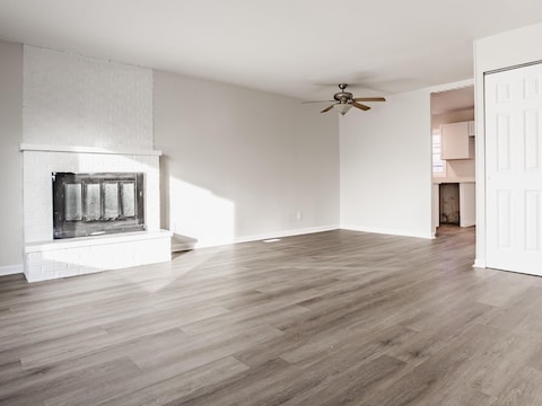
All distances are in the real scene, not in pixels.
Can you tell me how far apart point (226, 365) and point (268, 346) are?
0.31 m

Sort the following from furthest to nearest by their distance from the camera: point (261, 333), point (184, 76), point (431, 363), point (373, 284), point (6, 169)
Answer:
point (184, 76)
point (6, 169)
point (373, 284)
point (261, 333)
point (431, 363)

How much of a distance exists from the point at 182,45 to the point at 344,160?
4400mm

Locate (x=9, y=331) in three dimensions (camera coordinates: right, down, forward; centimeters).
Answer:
(-178, 87, 256)

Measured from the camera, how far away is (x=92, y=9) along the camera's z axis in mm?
3434

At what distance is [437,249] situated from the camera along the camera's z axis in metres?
5.22

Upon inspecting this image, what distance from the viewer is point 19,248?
4316 mm

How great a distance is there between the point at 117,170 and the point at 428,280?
3.91 metres

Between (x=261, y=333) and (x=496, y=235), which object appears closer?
(x=261, y=333)

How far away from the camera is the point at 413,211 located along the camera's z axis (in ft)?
21.6

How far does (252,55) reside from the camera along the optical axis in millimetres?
4715

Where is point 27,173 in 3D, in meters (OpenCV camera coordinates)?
(-2.71, -0.33, 4.19)

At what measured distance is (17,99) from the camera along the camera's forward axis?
4.27 meters

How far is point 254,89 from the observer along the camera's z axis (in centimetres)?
639

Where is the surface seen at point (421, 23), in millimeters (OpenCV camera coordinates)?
(1552, -1851, 3705)

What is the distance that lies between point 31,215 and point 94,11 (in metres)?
2.32

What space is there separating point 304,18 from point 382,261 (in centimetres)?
292

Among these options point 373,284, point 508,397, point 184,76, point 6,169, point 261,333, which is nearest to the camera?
point 508,397

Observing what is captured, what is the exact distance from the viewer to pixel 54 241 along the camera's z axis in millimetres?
4087

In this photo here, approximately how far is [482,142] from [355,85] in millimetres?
2600

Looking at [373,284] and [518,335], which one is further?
[373,284]

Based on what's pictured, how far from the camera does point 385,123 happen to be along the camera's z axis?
6975mm

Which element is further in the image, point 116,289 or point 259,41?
point 259,41
